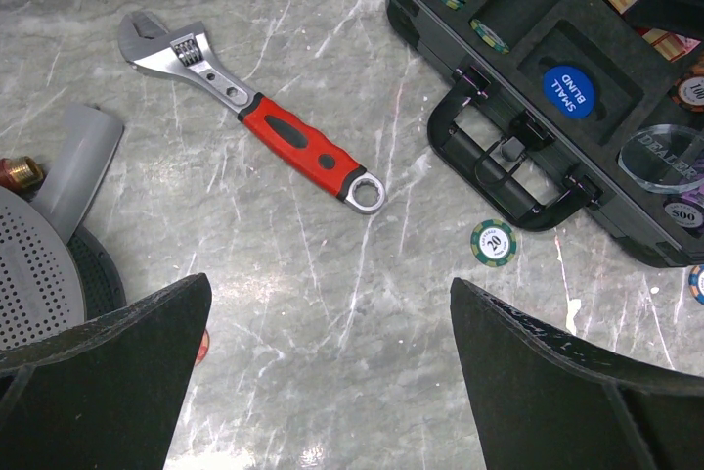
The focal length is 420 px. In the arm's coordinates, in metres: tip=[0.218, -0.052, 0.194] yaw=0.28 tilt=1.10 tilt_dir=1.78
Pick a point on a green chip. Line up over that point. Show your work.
Green chip: at (494, 237)
Where the gripper would land: (303, 308)
Error right in the picture ≈ 0.157 m
Error up in the picture ≈ 0.061 m
Picture right, in the arm's axes = (cos(yaw), sin(yaw)) = (cos(0.28), sin(0.28)) = (0.961, 0.276)
Picture up, in the arm's axes = (-sin(yaw), cos(yaw)) = (-0.276, 0.961)
Move = error right × picture right + error up × picture up = 0.157 × (0.961, 0.276) + 0.061 × (-0.276, 0.961) = (0.134, 0.102) m
Goal = tip + move = (0.218, -0.052) + (0.134, 0.102) = (0.352, 0.050) m
Length of the move = √(0.134² + 0.102²) = 0.168 m
Lined up before moving (within 0.02 m)? 0.168 ≥ 0.02, so no
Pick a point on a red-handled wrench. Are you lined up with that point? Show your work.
Red-handled wrench: at (174, 56)
Where the gripper would land: (303, 308)
Error right in the picture ≈ -0.111 m
Error up in the picture ≈ 0.196 m
Picture right, in the arm's axes = (cos(yaw), sin(yaw)) = (cos(0.28), sin(0.28)) = (0.961, 0.276)
Picture up, in the arm's axes = (-sin(yaw), cos(yaw)) = (-0.276, 0.961)
Move = error right × picture right + error up × picture up = -0.111 × (0.961, 0.276) + 0.196 × (-0.276, 0.961) = (-0.161, 0.158) m
Goal = tip + move = (0.218, -0.052) + (-0.161, 0.158) = (0.057, 0.106) m
Length of the move = √((-0.161)² + 0.158²) = 0.226 m
Lined up (within 0.02 m)? 0.226 ≥ 0.02, so no
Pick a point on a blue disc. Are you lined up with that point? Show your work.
Blue disc: at (569, 87)
Where the gripper would land: (303, 308)
Error right in the picture ≈ 0.213 m
Error up in the picture ≈ 0.182 m
Picture right, in the arm's axes = (cos(yaw), sin(yaw)) = (cos(0.28), sin(0.28)) = (0.961, 0.276)
Picture up, in the arm's axes = (-sin(yaw), cos(yaw)) = (-0.276, 0.961)
Move = error right × picture right + error up × picture up = 0.213 × (0.961, 0.276) + 0.182 × (-0.276, 0.961) = (0.154, 0.234) m
Goal = tip + move = (0.218, -0.052) + (0.154, 0.234) = (0.372, 0.182) m
Length of the move = √(0.154² + 0.234²) = 0.280 m
Lined up (within 0.02 m)? 0.280 ≥ 0.02, so no
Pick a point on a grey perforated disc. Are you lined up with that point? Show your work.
Grey perforated disc: at (5, 274)
Where the gripper would land: (303, 308)
Error right in the picture ≈ -0.180 m
Error up in the picture ≈ 0.014 m
Picture right, in the arm's axes = (cos(yaw), sin(yaw)) = (cos(0.28), sin(0.28)) = (0.961, 0.276)
Picture up, in the arm's axes = (-sin(yaw), cos(yaw)) = (-0.276, 0.961)
Move = error right × picture right + error up × picture up = -0.180 × (0.961, 0.276) + 0.014 × (-0.276, 0.961) = (-0.177, -0.036) m
Goal = tip + move = (0.218, -0.052) + (-0.177, -0.036) = (0.041, -0.088) m
Length of the move = √((-0.177)² + (-0.036)²) = 0.181 m
Lined up (within 0.02 m)? 0.181 ≥ 0.02, so no
